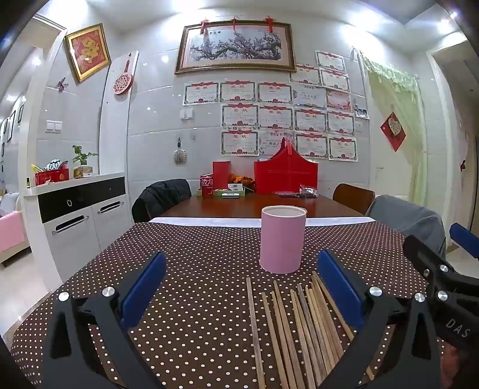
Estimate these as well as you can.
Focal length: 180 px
[request] Say which is nearer to the lens: the wooden chopstick located at (277, 354) or the pink cup.
[reply] the wooden chopstick
[request] Width across the pink cup, please.
[reply] 2.9 in
[request] I'm wondering how far the pink cup located at (283, 223) is from the wooden chopstick located at (277, 354).
[reply] 7.6 in
